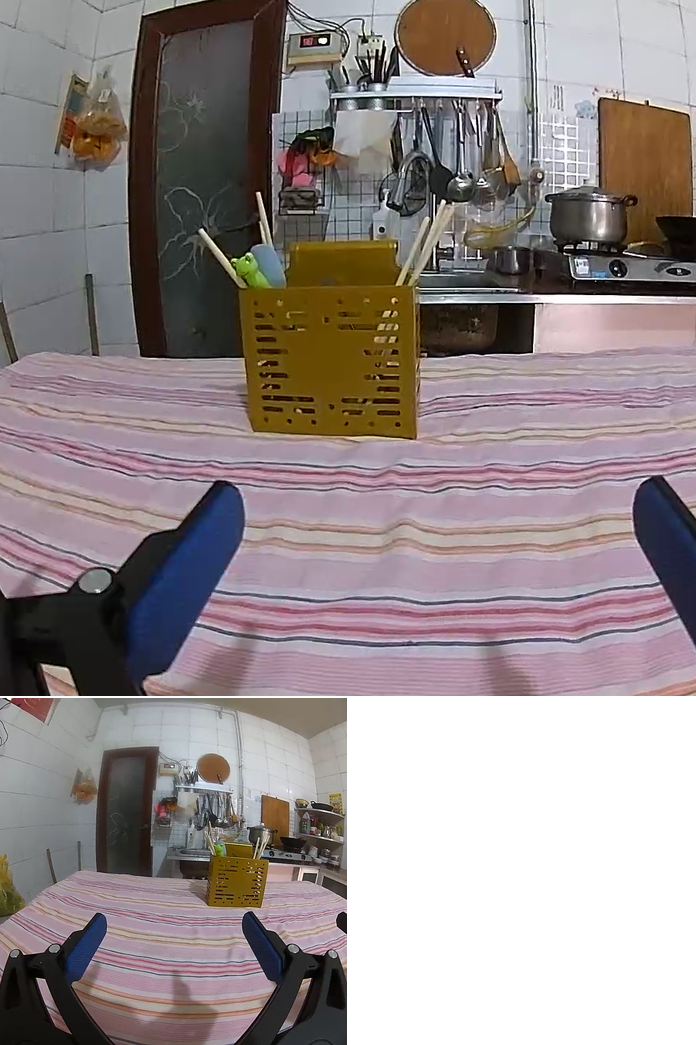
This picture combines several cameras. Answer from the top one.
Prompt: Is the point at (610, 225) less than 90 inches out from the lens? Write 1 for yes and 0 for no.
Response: 1

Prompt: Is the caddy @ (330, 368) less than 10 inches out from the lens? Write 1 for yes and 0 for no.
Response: 0

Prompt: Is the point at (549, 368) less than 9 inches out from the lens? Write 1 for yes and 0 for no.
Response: 0

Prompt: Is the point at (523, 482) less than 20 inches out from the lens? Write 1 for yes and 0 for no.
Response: 1

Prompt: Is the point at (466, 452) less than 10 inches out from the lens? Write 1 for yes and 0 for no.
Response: 0

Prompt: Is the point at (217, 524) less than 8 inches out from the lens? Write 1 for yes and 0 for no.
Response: 1

